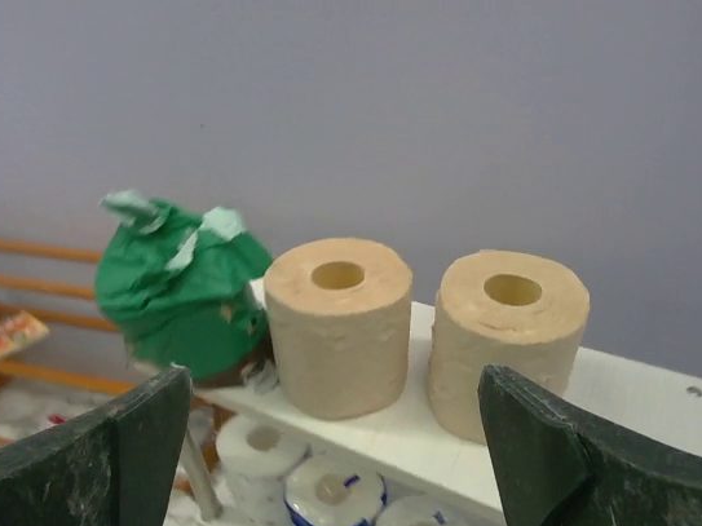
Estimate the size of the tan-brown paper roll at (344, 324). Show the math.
Actual size ≈ 14.2 cm
Opposite edges: (332, 239), (357, 415)
Apparent size = √((357 − 332)² + (415 − 239)²) = 178 px
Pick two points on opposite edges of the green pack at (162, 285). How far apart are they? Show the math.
Actual size ≈ 11.7 cm
Opposite edges: (96, 280), (251, 292)
Apparent size = √((251 − 96)² + (292 − 280)²) = 155 px
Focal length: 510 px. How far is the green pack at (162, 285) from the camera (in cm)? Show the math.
Depth = focal length × actual size ÷ apparent size = 510 × 11.7 ÷ 155 = 38.5 cm
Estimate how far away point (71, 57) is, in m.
0.592
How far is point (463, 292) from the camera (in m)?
0.360
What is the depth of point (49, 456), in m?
0.082
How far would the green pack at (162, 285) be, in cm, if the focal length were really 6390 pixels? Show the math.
Depth = focal length × actual size ÷ apparent size = 6390 × 11.7 ÷ 155 = 482.3 cm
